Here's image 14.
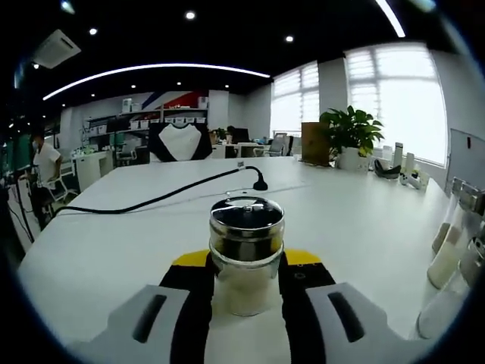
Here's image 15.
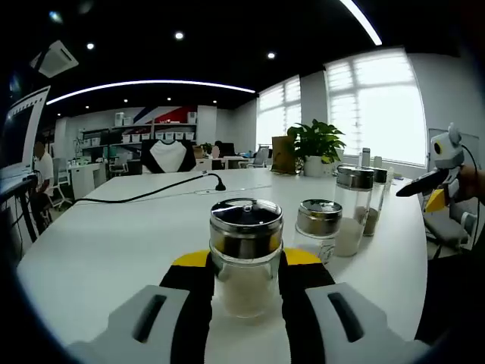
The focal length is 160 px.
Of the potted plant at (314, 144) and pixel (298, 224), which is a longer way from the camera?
potted plant at (314, 144)
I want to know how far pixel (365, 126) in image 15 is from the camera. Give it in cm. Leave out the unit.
179.8
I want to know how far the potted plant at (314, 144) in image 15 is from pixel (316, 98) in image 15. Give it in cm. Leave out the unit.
224.7
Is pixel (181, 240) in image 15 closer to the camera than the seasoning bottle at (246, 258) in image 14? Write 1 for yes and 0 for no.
0
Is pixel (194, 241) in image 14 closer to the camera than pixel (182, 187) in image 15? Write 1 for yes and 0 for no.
1
